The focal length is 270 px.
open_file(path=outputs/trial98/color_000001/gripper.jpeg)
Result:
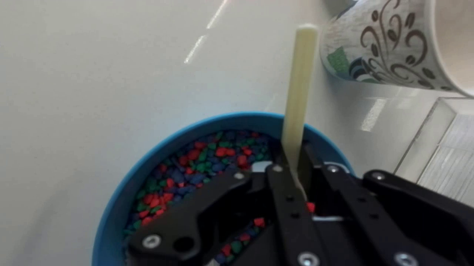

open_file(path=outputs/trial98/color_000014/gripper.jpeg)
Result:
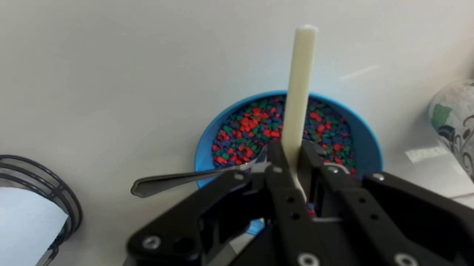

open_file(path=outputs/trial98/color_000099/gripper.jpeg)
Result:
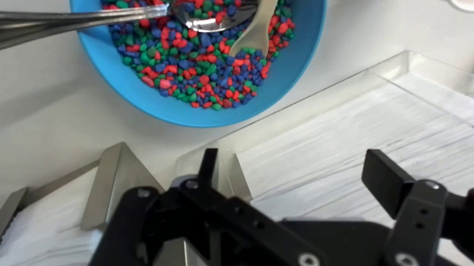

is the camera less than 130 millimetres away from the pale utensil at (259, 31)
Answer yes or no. No.
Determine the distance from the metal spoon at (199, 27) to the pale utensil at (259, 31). 50 millimetres.
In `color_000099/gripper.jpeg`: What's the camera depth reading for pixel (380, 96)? 321 millimetres.
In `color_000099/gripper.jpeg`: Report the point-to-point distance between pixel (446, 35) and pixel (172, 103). 323 millimetres.
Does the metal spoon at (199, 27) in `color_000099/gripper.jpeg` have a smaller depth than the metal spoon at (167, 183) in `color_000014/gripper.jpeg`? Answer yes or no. Yes.
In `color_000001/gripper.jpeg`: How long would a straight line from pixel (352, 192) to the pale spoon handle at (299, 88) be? 64 millimetres.
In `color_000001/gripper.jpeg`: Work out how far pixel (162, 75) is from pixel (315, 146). 122 millimetres.
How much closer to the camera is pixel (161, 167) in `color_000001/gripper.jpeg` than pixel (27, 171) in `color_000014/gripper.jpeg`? 187 millimetres.
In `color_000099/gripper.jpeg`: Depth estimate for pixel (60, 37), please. 231 millimetres.
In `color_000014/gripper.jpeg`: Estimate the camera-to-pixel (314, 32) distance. 132 millimetres.
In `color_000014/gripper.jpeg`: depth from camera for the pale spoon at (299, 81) 144 millimetres.
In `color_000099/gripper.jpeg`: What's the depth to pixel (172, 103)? 239 millimetres.
